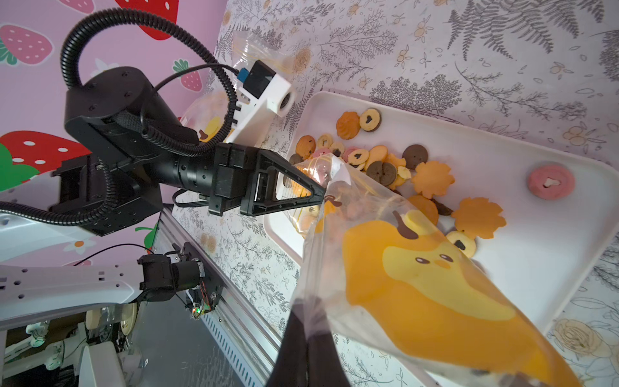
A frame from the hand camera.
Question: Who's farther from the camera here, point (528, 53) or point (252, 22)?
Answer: point (252, 22)

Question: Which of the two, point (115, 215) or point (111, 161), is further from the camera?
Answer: point (115, 215)

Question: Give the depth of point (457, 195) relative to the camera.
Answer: 25.7 cm

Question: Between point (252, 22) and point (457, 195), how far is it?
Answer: 59.1 cm

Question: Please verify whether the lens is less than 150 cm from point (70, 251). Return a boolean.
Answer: true

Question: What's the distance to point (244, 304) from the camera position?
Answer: 46.0 cm

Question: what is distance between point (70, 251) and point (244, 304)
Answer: 55.0 cm

